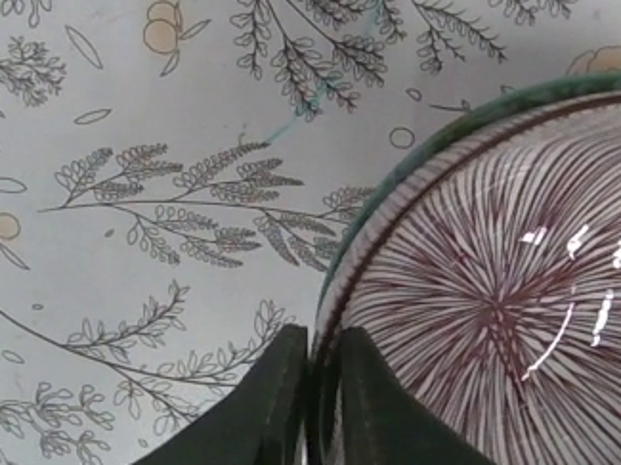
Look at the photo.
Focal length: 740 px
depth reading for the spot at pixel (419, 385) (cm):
16.5
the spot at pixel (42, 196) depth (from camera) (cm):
21.7
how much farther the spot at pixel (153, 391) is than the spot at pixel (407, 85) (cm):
3.3
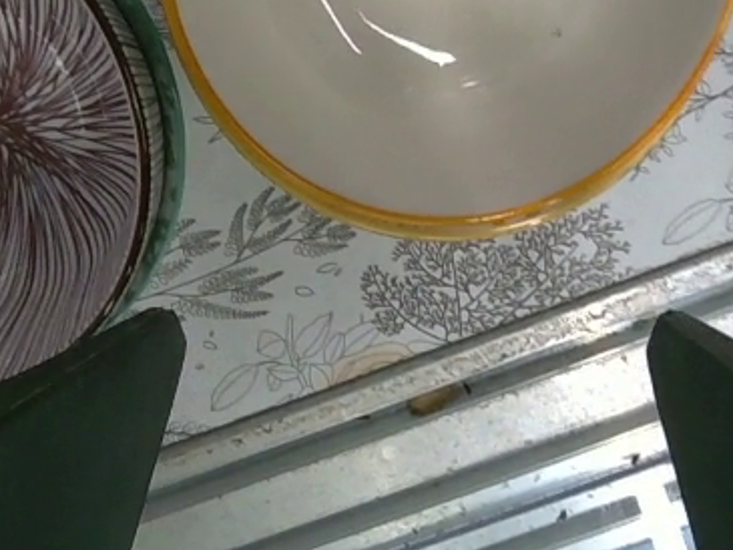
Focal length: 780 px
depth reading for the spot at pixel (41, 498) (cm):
10.3
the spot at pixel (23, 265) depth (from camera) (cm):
20.6
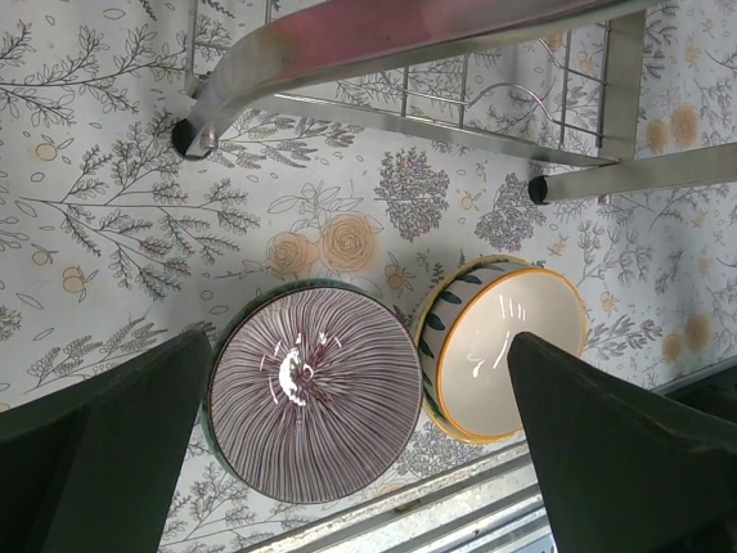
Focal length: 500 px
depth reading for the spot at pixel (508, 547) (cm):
40.8
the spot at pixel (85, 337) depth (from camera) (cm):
26.9
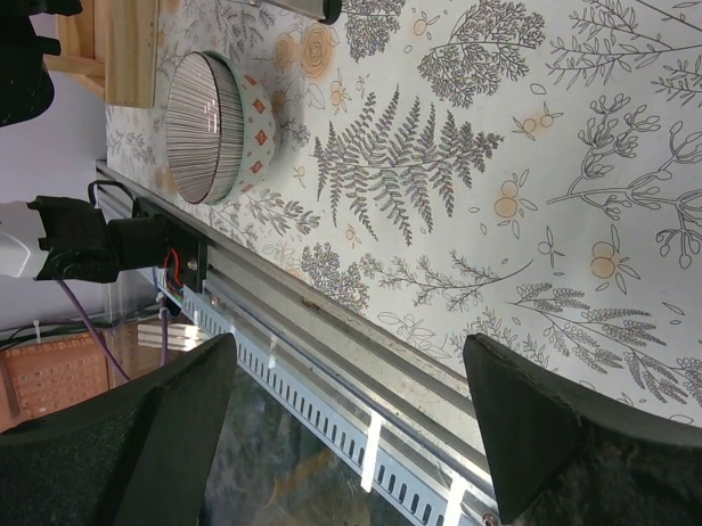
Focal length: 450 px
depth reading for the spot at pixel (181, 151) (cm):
39.3
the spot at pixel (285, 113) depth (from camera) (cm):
37.3
